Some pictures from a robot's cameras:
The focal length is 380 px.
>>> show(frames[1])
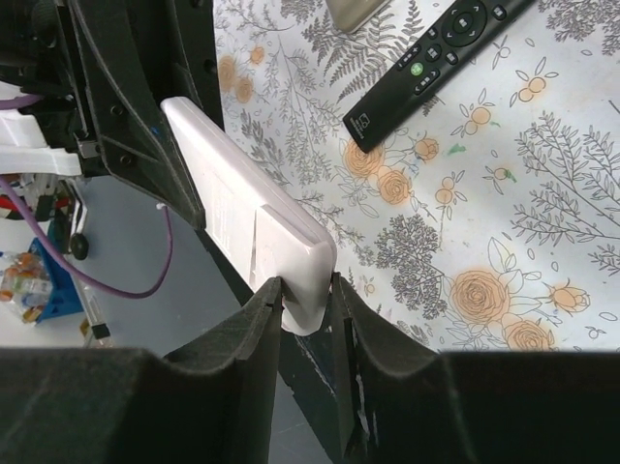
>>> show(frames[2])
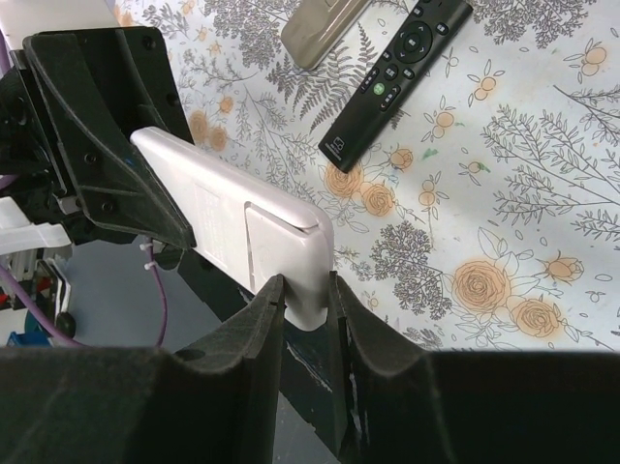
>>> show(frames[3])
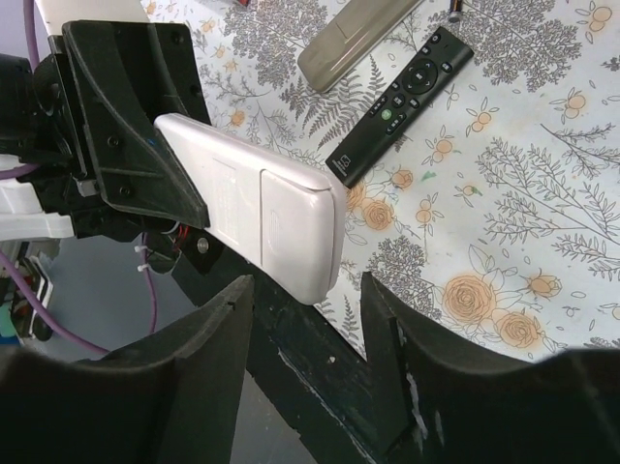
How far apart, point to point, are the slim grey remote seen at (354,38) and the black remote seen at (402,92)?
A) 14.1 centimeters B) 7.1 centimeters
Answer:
B
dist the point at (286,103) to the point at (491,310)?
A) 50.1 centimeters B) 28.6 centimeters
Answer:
B
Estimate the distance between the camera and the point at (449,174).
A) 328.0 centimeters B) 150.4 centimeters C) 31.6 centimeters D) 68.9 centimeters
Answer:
C
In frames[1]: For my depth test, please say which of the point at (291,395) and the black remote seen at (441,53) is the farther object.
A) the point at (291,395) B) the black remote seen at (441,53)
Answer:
A
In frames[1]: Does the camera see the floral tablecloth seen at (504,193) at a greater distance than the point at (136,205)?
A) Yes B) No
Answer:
B
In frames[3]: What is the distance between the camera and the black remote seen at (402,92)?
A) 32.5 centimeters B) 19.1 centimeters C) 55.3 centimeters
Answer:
A
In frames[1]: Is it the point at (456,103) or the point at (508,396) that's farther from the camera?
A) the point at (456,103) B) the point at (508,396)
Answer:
A
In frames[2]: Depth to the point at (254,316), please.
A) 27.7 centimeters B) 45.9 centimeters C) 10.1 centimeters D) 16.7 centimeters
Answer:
C
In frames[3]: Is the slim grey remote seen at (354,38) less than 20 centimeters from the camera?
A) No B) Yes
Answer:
A
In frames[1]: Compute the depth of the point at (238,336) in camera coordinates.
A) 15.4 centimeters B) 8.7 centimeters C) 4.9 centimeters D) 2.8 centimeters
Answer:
B
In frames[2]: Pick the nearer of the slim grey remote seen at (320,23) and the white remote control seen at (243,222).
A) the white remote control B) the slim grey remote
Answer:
A
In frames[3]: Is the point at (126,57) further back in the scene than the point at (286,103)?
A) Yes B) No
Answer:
B
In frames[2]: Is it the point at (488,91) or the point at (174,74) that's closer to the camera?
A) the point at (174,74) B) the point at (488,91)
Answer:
B
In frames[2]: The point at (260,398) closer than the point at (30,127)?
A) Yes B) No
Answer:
A
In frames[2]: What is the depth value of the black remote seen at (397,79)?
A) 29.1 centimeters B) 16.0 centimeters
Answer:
A
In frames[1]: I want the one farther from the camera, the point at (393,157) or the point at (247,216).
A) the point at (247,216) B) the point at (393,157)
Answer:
B
